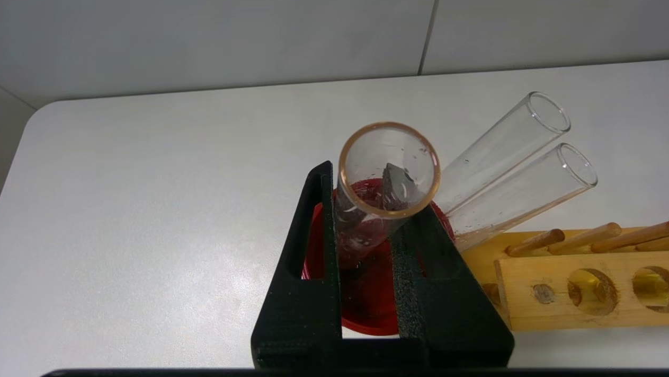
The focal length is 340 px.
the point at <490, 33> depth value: 279 millimeters
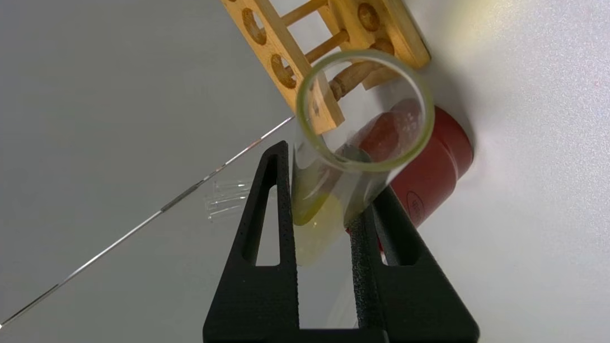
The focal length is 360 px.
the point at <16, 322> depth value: 326 millimeters
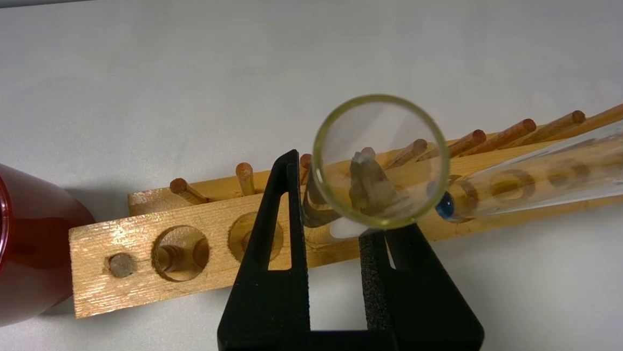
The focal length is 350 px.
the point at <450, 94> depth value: 268 millimeters
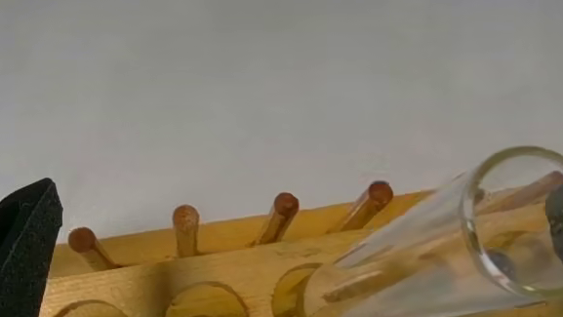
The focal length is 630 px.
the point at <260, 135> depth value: 276 millimeters
